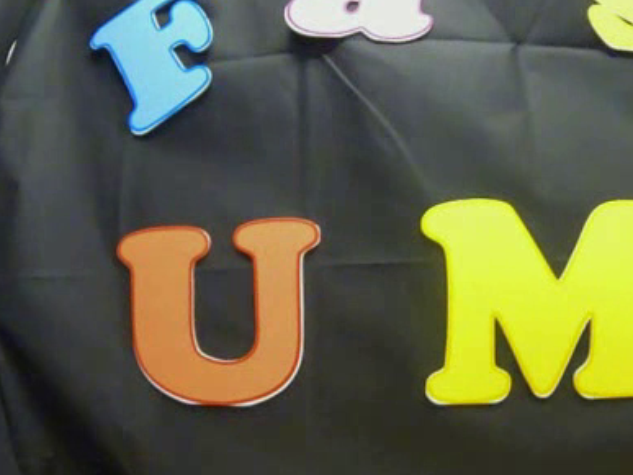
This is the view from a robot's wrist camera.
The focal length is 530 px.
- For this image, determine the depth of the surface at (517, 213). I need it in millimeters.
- Roughly 678 mm.
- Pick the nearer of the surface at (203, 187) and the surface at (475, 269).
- The surface at (475, 269).
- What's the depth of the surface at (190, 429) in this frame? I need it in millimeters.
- Roughly 727 mm.
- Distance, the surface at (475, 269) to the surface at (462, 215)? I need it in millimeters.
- Roughly 85 mm.
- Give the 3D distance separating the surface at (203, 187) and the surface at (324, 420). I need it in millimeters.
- Roughly 429 mm.
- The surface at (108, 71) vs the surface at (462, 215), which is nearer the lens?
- The surface at (462, 215).
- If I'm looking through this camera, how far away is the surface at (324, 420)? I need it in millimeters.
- Roughly 690 mm.
